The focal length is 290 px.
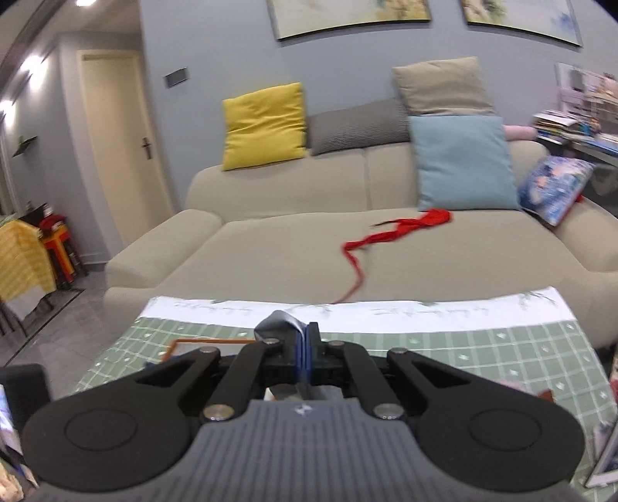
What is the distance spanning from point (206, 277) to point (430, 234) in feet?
2.390

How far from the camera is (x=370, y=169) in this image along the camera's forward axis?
118.5cm

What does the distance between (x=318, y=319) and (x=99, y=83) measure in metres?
2.855

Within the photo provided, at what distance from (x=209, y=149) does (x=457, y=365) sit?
5.156ft

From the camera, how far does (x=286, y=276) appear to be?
0.822 meters

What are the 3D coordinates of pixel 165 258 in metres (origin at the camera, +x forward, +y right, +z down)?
(1.049, -0.546, -0.010)

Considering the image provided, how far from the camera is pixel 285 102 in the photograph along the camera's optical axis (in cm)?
124.2

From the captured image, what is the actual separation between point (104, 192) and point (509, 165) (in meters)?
2.804

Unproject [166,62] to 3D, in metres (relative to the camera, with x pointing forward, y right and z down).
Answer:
(1.292, -0.829, -1.193)

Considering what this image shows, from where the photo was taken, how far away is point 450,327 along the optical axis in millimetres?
521

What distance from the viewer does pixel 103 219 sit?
6.685ft

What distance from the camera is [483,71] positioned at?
96.6cm

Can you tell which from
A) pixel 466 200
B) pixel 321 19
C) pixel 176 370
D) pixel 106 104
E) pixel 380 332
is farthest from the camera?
pixel 106 104

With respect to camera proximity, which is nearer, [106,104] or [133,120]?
[106,104]

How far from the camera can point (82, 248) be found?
2.199 metres

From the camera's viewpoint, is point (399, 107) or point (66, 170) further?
point (66, 170)

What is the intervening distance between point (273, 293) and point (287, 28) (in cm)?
126.9

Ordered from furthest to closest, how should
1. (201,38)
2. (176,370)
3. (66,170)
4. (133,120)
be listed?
(133,120) → (66,170) → (201,38) → (176,370)

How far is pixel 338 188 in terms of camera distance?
1.227 metres

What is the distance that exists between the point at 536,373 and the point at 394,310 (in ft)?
1.109

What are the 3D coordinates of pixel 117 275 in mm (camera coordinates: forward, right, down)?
(977, -743, 60)

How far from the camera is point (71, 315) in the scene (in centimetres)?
162.0

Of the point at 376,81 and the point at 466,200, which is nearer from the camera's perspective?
the point at 466,200
